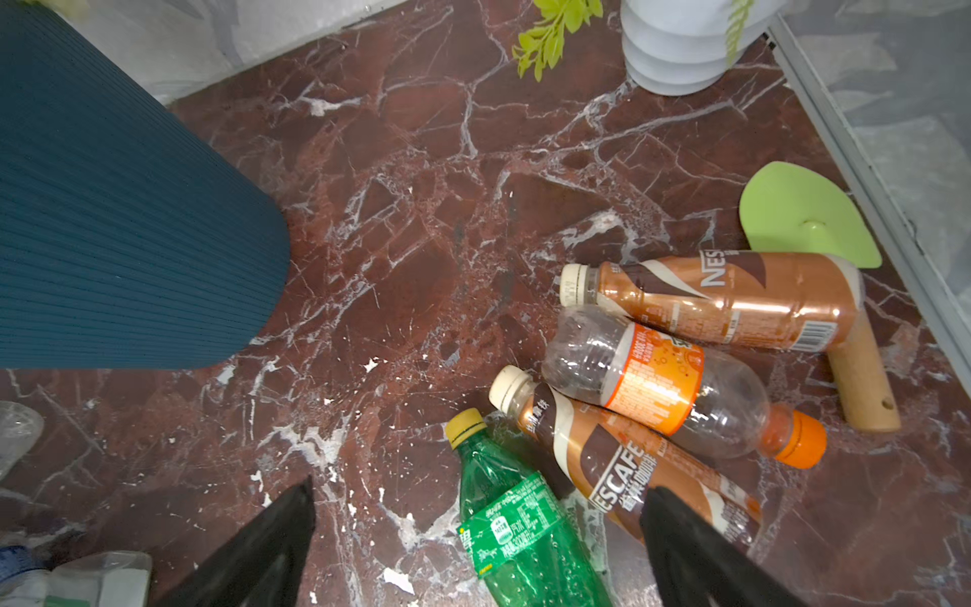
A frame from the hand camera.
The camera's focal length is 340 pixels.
Give me the in-plane correction for aiming the gripper at the green bottle at (514, 525). Give it in mm.
Answer: right 25 mm, then down 130 mm
Lining up with the green spatula at (804, 216) — what's the left/right and up/down move for the gripper? Give it in mm.
Answer: right 243 mm, then up 31 mm
I need the approach-axis distance from the fingertips to the green bottle at (514, 525). Give it in mm.
Answer: 76 mm
Report the distance the green spatula at (804, 216) lies ahead of the fingertips along the gripper's heading. Give it in mm.
Answer: 192 mm
